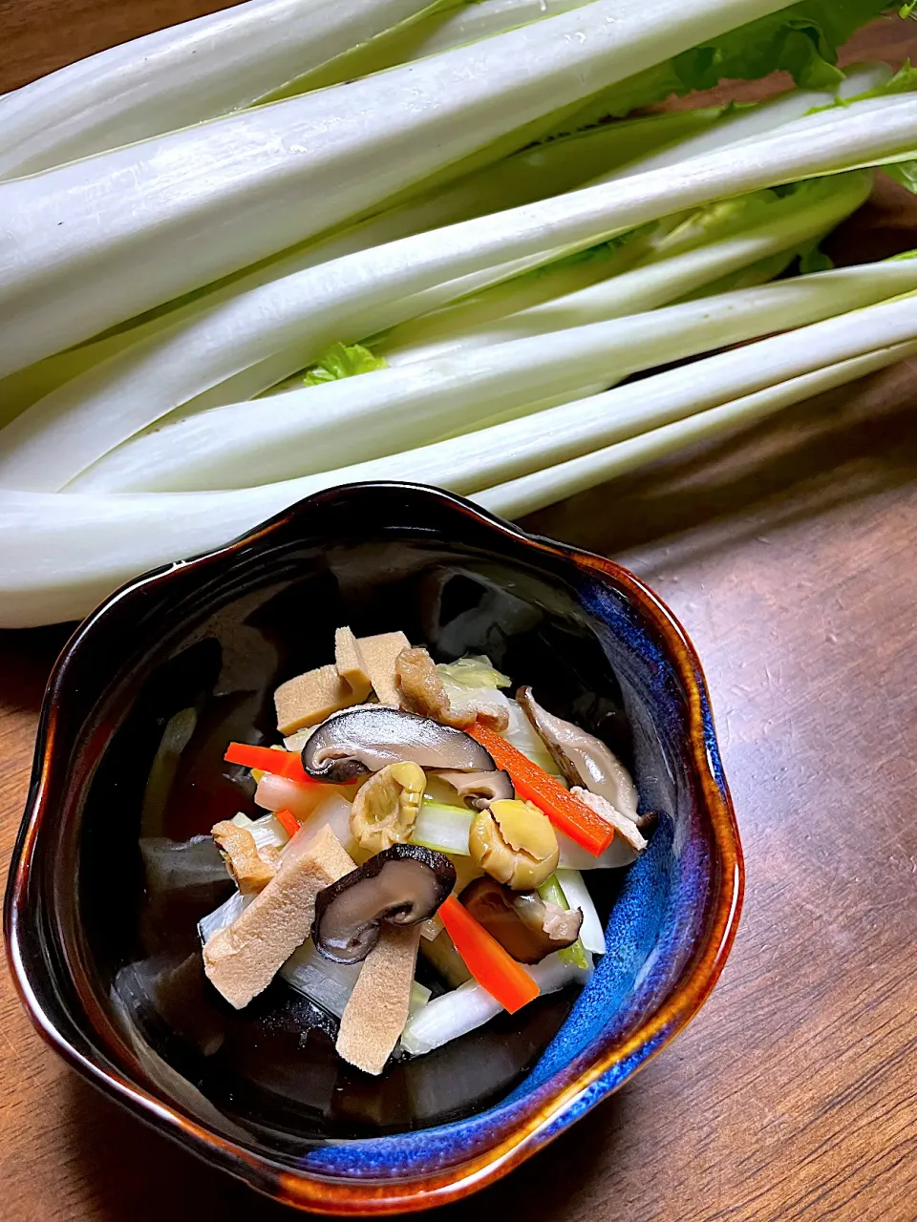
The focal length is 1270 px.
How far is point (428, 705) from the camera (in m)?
0.25
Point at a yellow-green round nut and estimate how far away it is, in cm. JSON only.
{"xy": [388, 807], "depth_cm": 22.9}
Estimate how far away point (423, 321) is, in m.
0.30
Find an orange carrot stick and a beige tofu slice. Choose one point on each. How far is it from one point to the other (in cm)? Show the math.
Orange carrot stick: at (546, 793), depth ~ 24.1 cm
Beige tofu slice: at (275, 917), depth ~ 22.9 cm
Gap across the image ~ 5.4 cm
Depth gap = 24.1 - 22.9 = 1.2 cm
Distance = sqrt(gap across the image**2 + depth gap**2) = sqrt(5.4**2 + 1.2**2) = 5.5 cm
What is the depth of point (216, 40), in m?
0.28
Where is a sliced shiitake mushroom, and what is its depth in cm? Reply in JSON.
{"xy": [388, 745], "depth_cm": 23.8}
